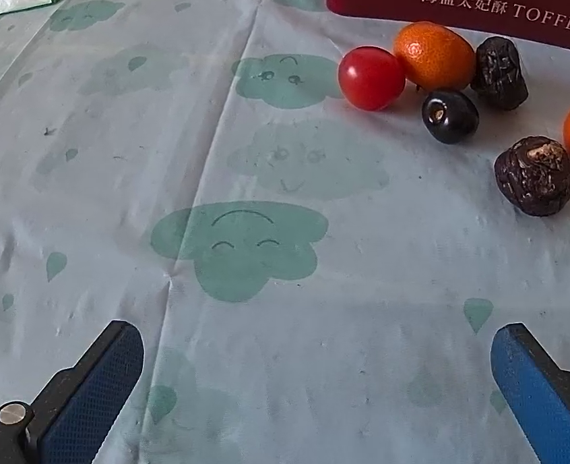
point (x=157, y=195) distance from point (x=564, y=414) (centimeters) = 17
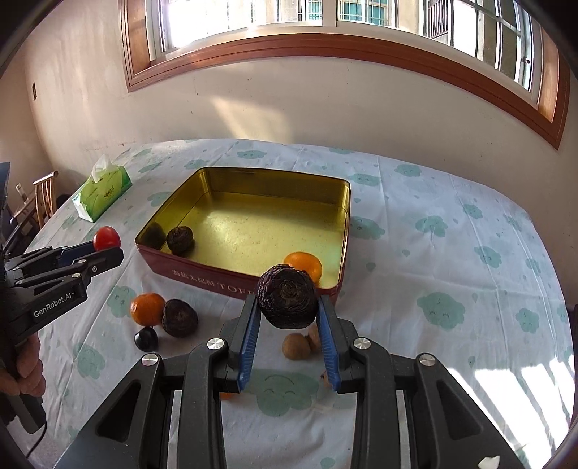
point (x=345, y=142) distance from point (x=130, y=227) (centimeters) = 55
